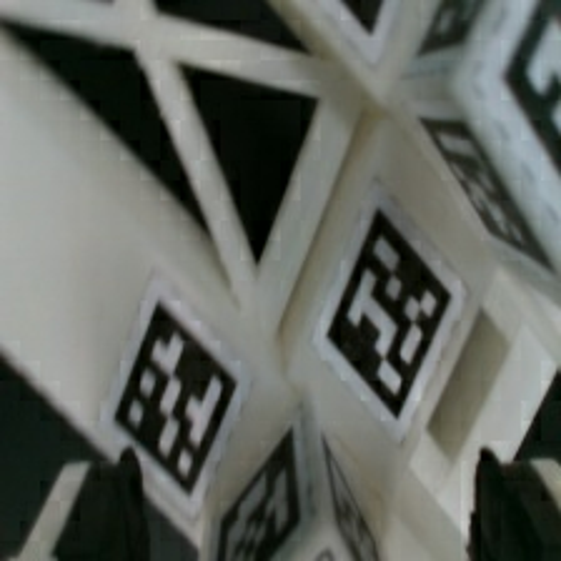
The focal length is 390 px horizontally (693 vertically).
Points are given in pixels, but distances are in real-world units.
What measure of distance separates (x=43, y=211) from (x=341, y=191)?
0.07 meters

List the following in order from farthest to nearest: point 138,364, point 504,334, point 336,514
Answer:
point 504,334
point 138,364
point 336,514

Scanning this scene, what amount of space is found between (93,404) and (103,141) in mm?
37

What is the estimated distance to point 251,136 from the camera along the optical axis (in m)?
0.18

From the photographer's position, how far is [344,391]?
0.09m

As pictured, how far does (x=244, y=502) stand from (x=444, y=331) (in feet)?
0.16

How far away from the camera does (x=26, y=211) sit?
0.272 feet

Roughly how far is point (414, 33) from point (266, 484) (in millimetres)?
60

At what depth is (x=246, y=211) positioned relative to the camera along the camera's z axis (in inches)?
7.20

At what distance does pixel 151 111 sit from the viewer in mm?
176

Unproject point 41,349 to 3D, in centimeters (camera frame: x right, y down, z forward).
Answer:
(-5.3, 0.9, 8.7)

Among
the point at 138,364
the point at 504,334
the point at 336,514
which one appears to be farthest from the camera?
the point at 504,334

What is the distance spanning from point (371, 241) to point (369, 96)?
0.02 meters

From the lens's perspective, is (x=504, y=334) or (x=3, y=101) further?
(x=504, y=334)

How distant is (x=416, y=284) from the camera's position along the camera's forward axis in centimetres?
8.9

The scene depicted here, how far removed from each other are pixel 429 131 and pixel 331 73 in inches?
0.94

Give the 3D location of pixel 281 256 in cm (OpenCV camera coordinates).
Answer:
(-0.1, -0.3, 9.6)

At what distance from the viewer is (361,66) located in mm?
83

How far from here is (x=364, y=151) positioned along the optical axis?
8.8 cm

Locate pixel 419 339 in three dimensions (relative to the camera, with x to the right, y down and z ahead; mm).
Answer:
(31, 8, 91)

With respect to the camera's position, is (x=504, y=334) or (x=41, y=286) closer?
(x=41, y=286)

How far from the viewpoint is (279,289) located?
97 mm

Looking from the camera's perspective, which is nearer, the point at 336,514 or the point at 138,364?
the point at 336,514
